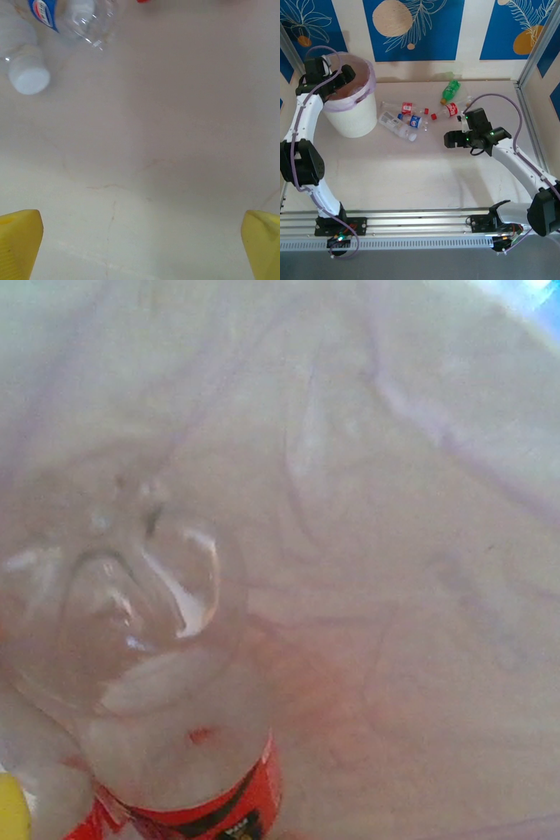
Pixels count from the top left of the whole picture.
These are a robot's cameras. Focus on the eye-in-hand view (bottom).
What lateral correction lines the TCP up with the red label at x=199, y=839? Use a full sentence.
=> The lateral shift required before the jaws line up with the red label at x=199, y=839 is 0.041 meters to the left.
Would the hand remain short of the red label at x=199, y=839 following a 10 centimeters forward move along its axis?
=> no
